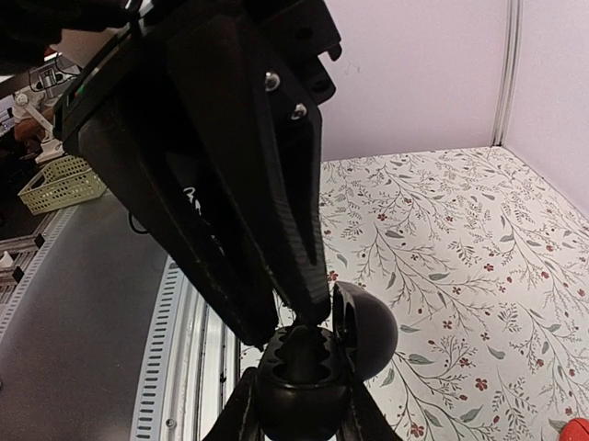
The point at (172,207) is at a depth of 0.070 m.
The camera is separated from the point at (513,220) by 0.496 m.
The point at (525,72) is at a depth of 0.600 m.
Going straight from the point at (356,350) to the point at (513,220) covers 0.588 m.
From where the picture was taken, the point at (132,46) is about 0.067 m away.
